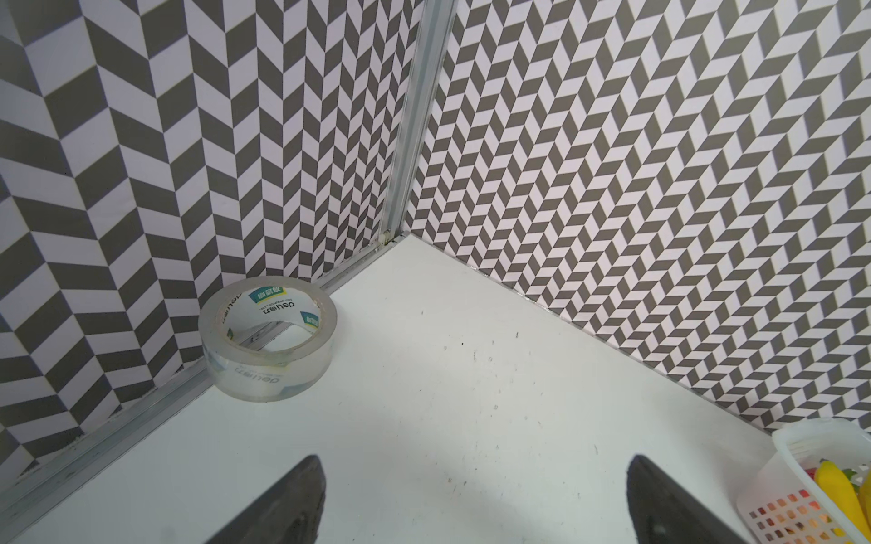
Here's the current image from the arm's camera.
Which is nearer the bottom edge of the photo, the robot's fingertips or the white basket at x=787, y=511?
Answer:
the white basket at x=787, y=511
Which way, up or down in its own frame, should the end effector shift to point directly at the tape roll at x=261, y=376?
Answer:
down
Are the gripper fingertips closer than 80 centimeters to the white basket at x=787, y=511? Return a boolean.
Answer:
true
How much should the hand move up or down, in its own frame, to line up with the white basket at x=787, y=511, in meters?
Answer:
down by 0.249 meters
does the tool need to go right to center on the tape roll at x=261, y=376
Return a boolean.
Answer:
false
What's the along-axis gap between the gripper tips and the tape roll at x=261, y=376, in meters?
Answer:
0.137 meters
